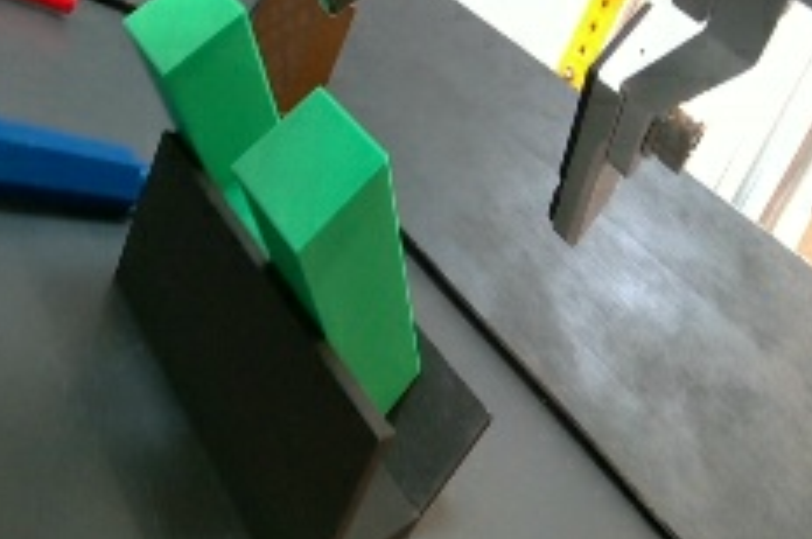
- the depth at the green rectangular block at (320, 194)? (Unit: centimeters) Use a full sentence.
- The distance from the camera to the green rectangular block at (320, 194) is 13.8 centimetres.
